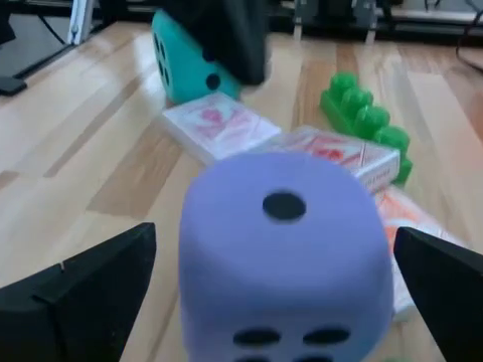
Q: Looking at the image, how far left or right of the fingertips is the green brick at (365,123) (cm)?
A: I'd say 8.4 cm to the right.
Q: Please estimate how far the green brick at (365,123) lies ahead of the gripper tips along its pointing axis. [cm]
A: It's 16.6 cm.
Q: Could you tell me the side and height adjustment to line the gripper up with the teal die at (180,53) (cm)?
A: Just 7.2 cm to the left and 6.1 cm up.
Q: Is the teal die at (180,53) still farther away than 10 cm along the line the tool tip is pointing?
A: yes
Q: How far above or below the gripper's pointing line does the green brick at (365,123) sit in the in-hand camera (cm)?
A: You need 0.8 cm up.
